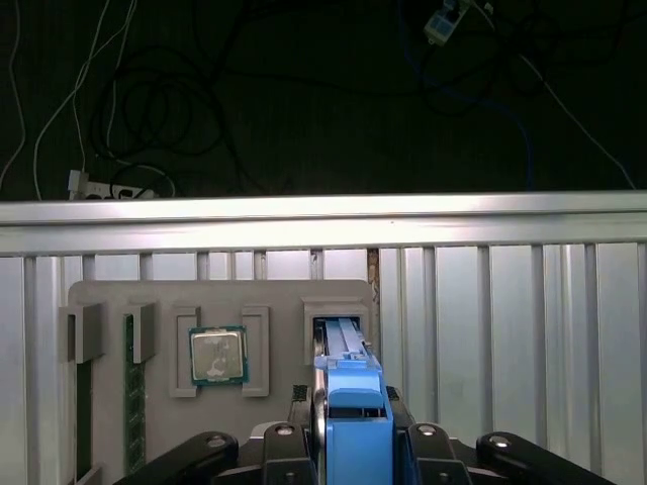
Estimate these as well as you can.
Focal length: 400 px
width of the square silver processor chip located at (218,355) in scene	3.6 centimeters
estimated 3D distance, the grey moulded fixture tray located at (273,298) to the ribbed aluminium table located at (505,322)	16.8 centimeters
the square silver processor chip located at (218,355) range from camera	25.9 centimeters
